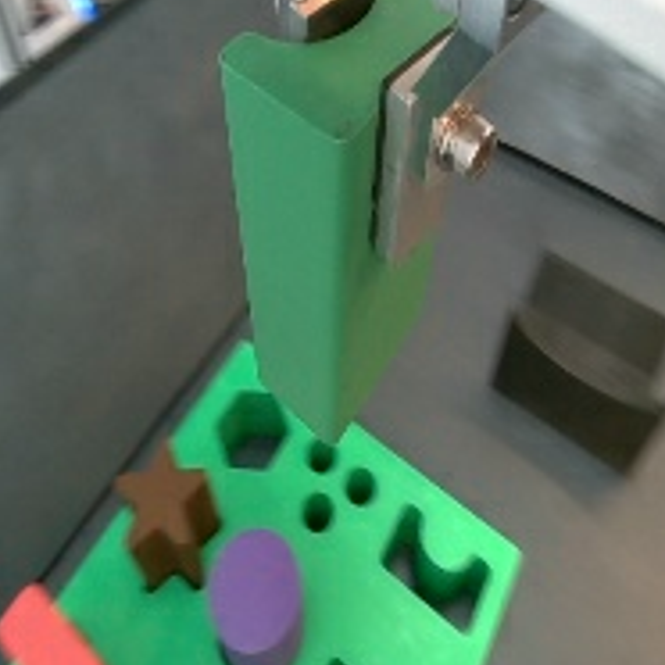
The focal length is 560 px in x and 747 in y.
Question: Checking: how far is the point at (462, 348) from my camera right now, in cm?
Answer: 49.7cm

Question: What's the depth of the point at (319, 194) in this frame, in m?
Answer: 0.131m

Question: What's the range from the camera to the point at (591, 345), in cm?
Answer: 48.9cm

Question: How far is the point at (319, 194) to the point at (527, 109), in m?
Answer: 0.540m

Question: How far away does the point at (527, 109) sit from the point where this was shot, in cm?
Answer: 60.1cm

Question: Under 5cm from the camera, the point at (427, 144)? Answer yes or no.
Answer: No

